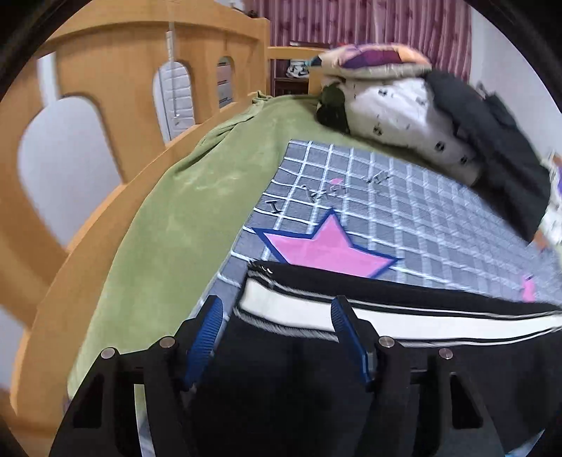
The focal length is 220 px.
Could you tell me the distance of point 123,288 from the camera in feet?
0.652

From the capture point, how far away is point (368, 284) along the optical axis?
0.662 feet

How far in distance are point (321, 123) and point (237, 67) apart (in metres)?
0.336

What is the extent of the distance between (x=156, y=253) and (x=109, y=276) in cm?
7.1

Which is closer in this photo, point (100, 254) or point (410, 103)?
point (100, 254)

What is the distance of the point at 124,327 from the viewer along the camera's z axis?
168 mm

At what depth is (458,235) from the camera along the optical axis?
0.282 m

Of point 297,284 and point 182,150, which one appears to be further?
point 182,150

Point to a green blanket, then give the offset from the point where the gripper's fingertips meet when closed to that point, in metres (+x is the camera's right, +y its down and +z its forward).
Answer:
(183, 217), offset (-0.134, -0.072, 0.156)

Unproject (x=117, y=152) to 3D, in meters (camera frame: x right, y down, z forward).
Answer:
(-0.222, -0.128, 0.220)

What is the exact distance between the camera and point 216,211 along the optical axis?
0.978 ft

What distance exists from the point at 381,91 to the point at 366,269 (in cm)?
47.0

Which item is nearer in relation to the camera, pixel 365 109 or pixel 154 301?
pixel 154 301

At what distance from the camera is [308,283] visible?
19.8 cm

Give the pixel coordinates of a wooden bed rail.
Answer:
(115, 90)

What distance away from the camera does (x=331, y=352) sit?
0.164 meters

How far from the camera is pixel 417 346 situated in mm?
161

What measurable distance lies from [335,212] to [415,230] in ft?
0.435

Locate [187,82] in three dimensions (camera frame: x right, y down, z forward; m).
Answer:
(-0.486, -0.875, 0.852)
